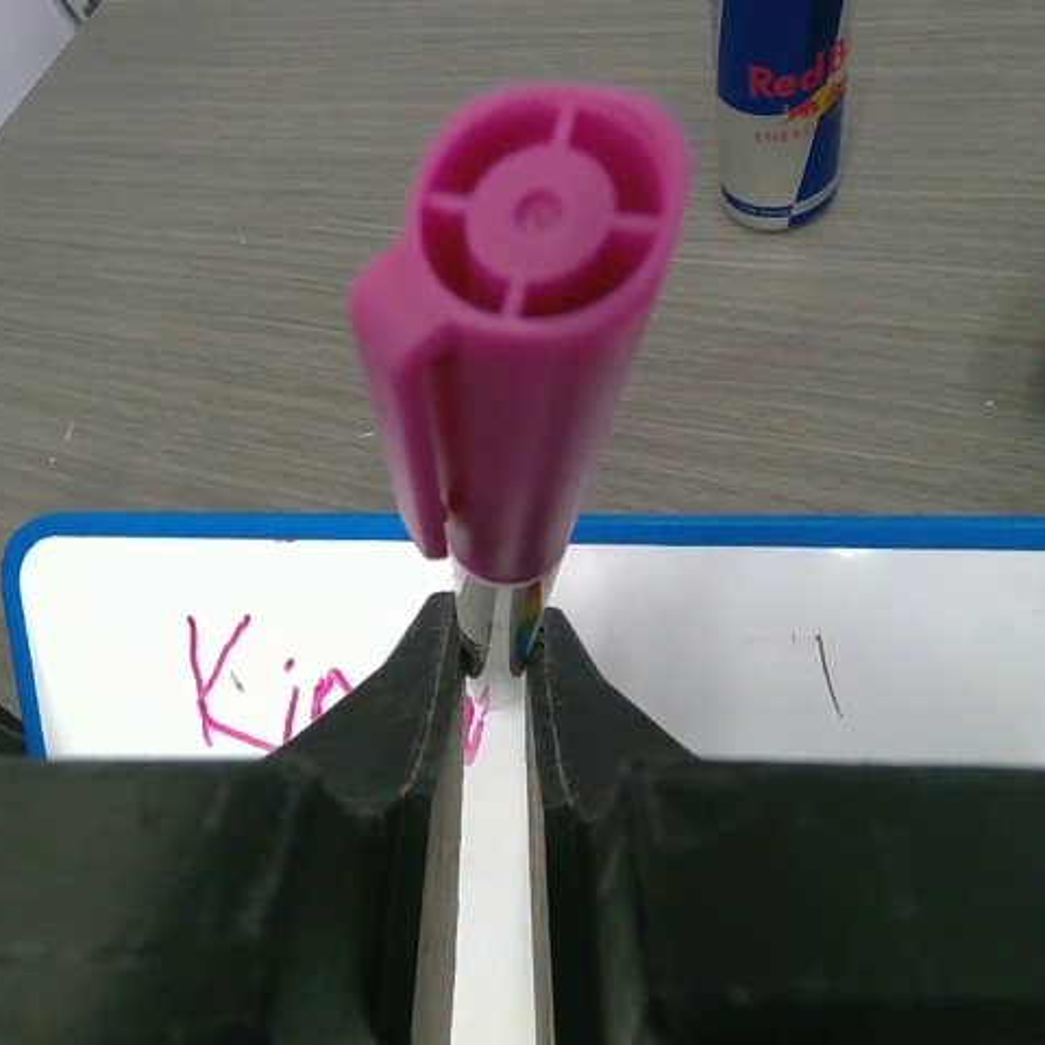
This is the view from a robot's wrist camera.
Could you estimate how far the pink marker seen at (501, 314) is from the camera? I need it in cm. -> 5 cm.
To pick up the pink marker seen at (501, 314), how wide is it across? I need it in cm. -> 2 cm.
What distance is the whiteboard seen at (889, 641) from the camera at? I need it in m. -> 0.18 m.
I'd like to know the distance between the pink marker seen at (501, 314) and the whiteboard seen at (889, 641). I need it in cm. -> 16 cm.
